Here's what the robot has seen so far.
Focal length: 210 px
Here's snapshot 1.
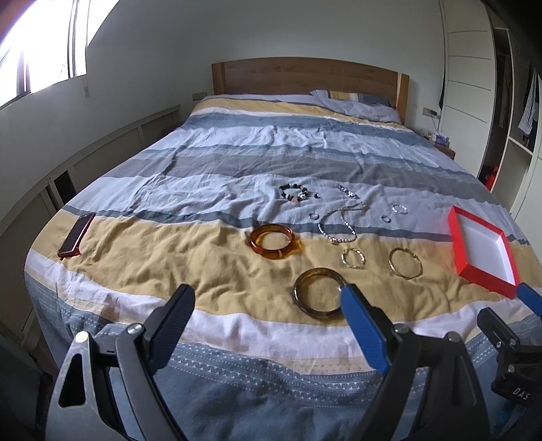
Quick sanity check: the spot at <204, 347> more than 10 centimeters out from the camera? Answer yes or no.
yes
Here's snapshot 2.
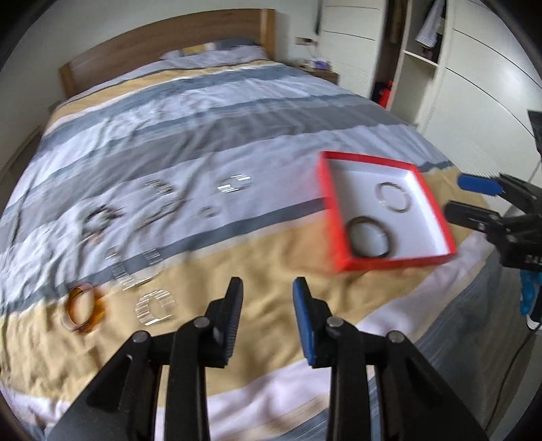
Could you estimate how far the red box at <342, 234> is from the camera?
23.4 centimeters
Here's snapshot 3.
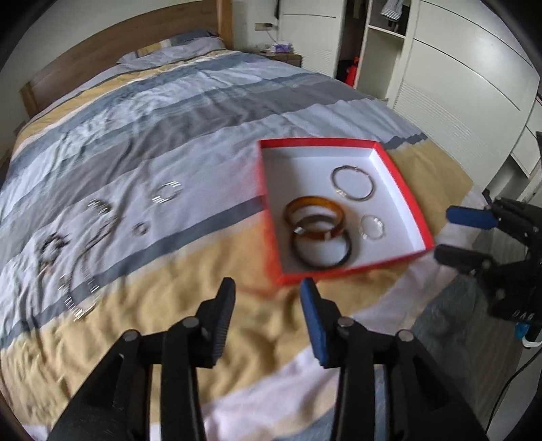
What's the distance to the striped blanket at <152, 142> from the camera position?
34.8 centimeters
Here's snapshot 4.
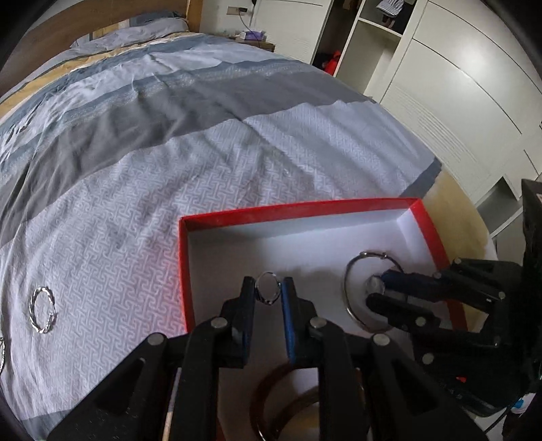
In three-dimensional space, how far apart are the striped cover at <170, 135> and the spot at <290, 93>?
21.0 centimeters
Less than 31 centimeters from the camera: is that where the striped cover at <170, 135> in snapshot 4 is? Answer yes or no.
yes
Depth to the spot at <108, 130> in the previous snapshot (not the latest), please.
41.0 centimeters
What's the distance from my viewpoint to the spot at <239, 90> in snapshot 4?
26.5 centimeters
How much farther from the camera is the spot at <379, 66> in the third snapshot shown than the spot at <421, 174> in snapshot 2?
69.5 centimeters
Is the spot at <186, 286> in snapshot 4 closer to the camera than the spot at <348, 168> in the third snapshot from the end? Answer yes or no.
yes
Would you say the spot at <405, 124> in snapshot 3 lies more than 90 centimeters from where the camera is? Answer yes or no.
no
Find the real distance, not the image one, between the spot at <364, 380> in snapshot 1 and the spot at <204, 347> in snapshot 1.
18.5 centimeters
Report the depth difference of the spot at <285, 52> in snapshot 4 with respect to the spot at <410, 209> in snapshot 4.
92.6 centimeters
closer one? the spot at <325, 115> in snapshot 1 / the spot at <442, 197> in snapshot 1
the spot at <442, 197> in snapshot 1
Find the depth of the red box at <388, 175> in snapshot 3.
28.2 centimeters
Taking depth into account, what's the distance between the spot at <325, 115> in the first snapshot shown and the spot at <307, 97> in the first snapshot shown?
25.8 centimeters
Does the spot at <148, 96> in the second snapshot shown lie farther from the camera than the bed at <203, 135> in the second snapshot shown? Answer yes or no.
yes
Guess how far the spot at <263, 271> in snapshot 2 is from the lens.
24.0 centimeters
